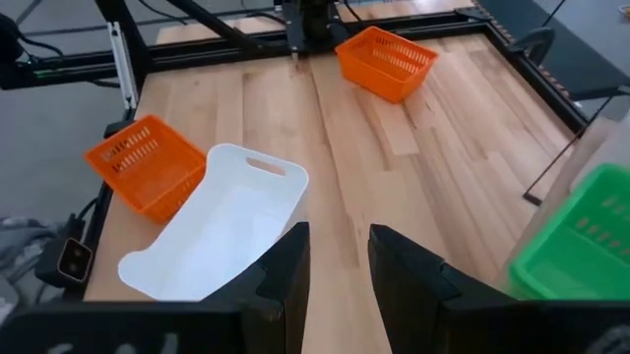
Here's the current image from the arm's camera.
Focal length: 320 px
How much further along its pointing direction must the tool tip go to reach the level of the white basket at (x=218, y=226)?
Counting only the direction the gripper points, the white basket at (x=218, y=226) is ahead of the jaw tips by 11.1 inches.
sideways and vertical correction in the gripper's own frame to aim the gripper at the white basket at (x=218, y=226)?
The alignment correction needed for the white basket at (x=218, y=226) in the gripper's frame is 5.4 inches left and 6.1 inches down.
